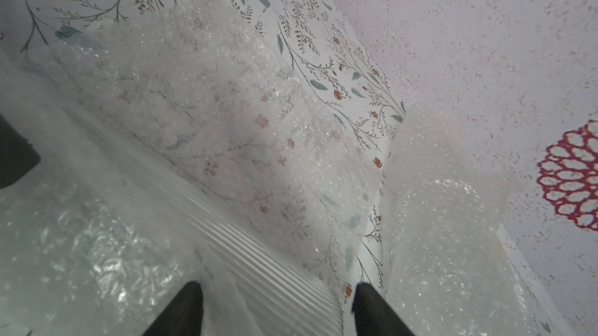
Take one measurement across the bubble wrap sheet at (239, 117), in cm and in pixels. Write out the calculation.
True size ≈ 31.8 cm
Edges: (114, 24), (366, 211)
Size in pixels = √((366 − 114)² + (211 − 24)²) = 314 px
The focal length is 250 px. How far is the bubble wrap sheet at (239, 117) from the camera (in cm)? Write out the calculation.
Depth = focal length × true size / size in pixels = 250 × 31.8 / 314 = 25.3 cm
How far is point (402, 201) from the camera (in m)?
0.277
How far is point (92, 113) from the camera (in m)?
0.190
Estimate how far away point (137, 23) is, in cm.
24.8
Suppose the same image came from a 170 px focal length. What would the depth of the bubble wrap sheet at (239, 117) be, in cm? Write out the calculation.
Depth = focal length × true size / size in pixels = 170 × 31.8 / 314 = 17.2 cm
